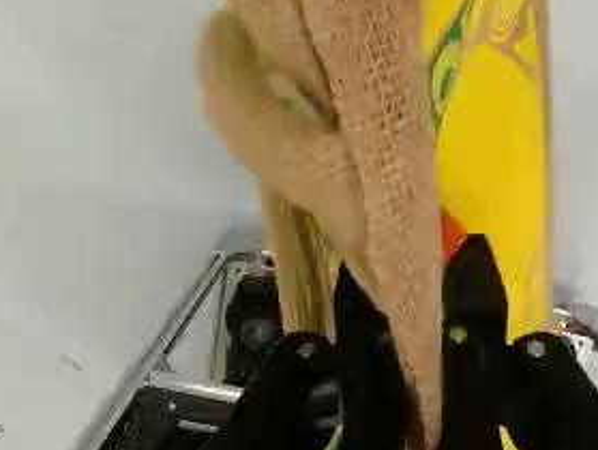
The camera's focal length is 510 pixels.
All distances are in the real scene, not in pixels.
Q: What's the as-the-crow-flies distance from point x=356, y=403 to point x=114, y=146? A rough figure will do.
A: The distance is about 749 millimetres.
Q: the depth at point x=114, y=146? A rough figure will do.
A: I'd estimate 803 millimetres.
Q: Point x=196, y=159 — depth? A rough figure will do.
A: Point x=196, y=159 sits about 786 millimetres away.
